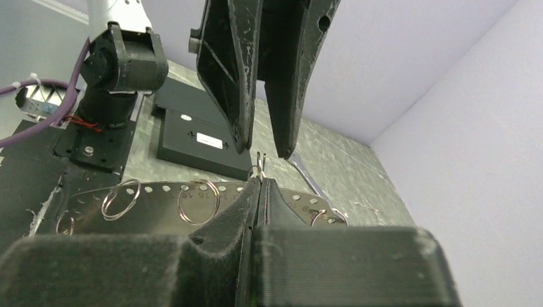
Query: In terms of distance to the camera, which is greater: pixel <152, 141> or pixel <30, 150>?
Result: Pixel <152, 141>
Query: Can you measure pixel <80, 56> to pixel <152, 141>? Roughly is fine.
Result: About 15 cm
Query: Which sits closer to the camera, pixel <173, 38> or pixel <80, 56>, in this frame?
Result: Pixel <80, 56>
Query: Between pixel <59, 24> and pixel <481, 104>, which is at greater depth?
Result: Pixel <481, 104>
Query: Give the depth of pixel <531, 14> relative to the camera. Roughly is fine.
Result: About 71 cm
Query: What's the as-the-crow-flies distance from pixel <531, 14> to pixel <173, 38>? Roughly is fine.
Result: About 84 cm
